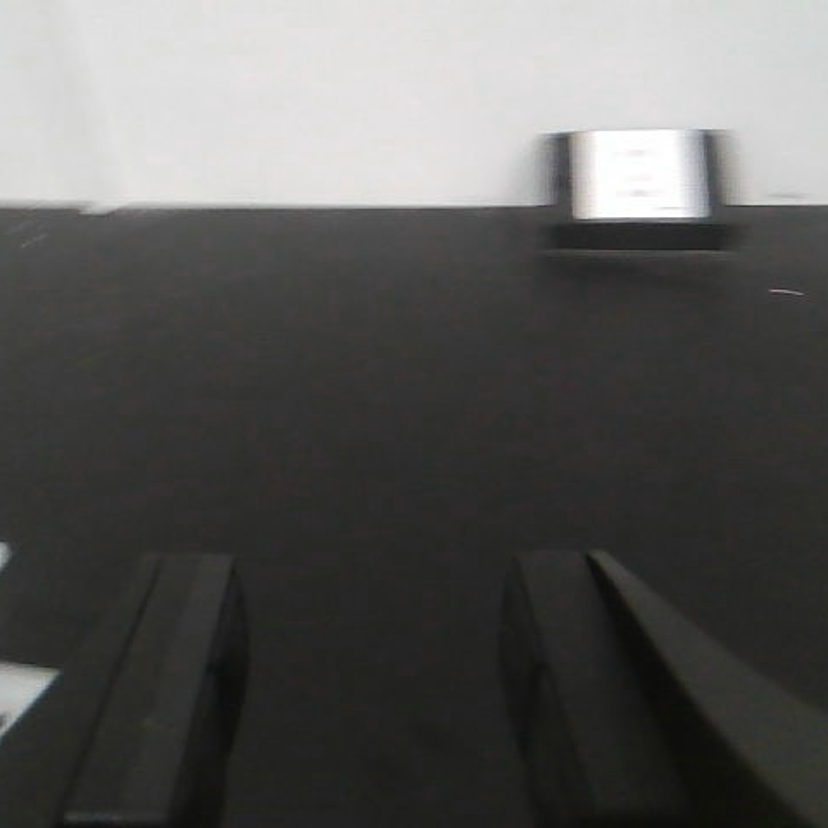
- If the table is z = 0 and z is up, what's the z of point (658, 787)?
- Approximately 10 in.
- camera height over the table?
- Approximately 13 in.
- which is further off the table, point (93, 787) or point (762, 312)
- Point (93, 787).
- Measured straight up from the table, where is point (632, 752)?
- Approximately 10 in.
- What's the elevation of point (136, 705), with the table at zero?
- Approximately 10 in.
